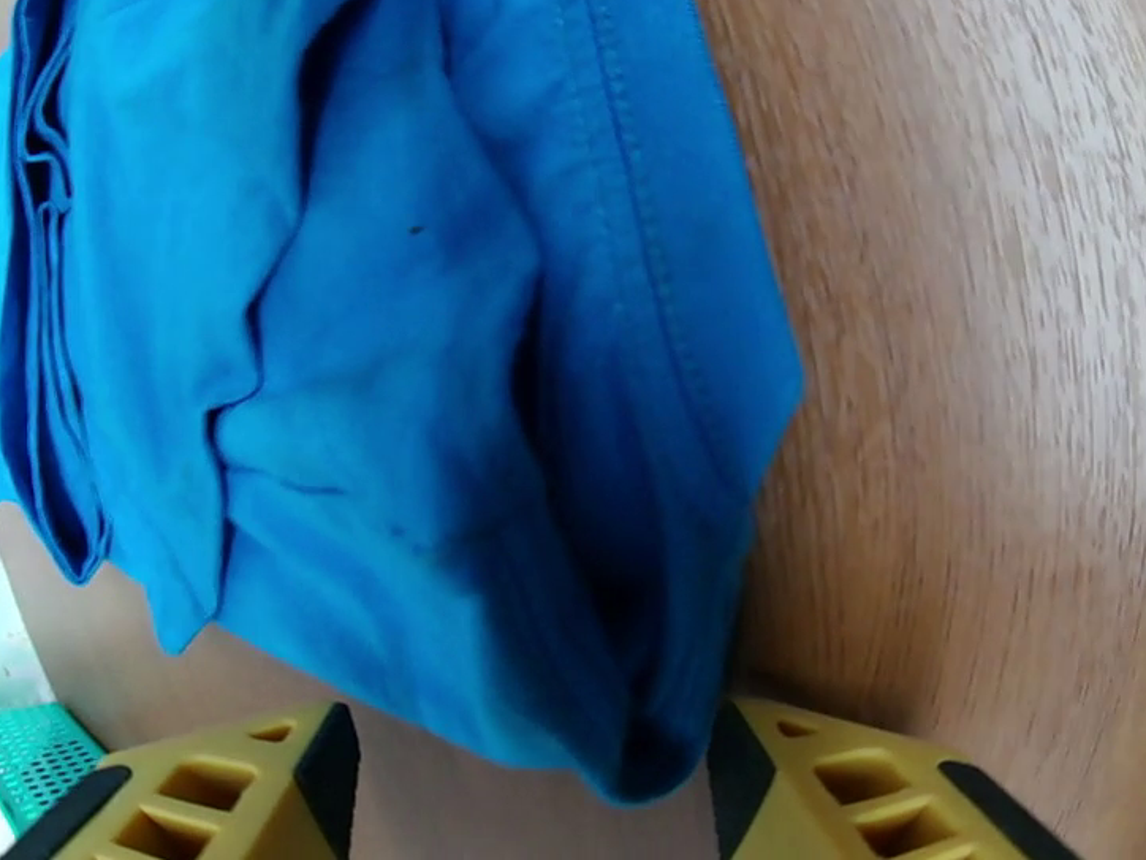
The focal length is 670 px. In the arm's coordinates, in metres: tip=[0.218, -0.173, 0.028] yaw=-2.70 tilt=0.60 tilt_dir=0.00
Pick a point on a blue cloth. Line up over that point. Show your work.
Blue cloth: at (375, 333)
Where the gripper would land: (558, 723)
Offset right in the picture: about -0.034 m
Offset up in the picture: about 0.054 m
Picture right, in the arm's axes = (cos(yaw), sin(yaw)) = (cos(-2.70), sin(-2.70)) = (-0.904, -0.427)
Picture up, in the arm's axes = (-sin(yaw), cos(yaw)) = (0.427, -0.904)
Move = offset right * picture right + offset up * picture up = -0.034 * (-0.904, -0.427) + 0.054 * (0.427, -0.904) = (0.054, -0.034) m
Goal = tip + move = (0.218, -0.173) + (0.054, -0.034) = (0.272, -0.207) m
Length of the move = sqrt(0.054^2 + (-0.034)^2) = 0.064 m
Lined up to begin with (within 0.02 m)? 0.064 >= 0.02, so no
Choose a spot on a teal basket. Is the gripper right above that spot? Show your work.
Teal basket: at (37, 745)
Where the gripper would land: (558, 723)
Offset right in the picture: about -0.378 m
Offset up in the picture: about -0.235 m
Picture right, in the arm's axes = (cos(yaw), sin(yaw)) = (cos(-2.70), sin(-2.70)) = (-0.904, -0.427)
Picture up, in the arm's axes = (-sin(yaw), cos(yaw)) = (0.427, -0.904)
Move = offset right * picture right + offset up * picture up = -0.378 * (-0.904, -0.427) + (-0.235) * (0.427, -0.904) = (0.241, 0.374) m
Goal = tip + move = (0.218, -0.173) + (0.241, 0.374) = (0.459, 0.201) m
Length of the move = sqrt(0.241^2 + 0.374^2) = 0.445 m
Lined up (within 0.02 m)? 0.445 >= 0.02, so no
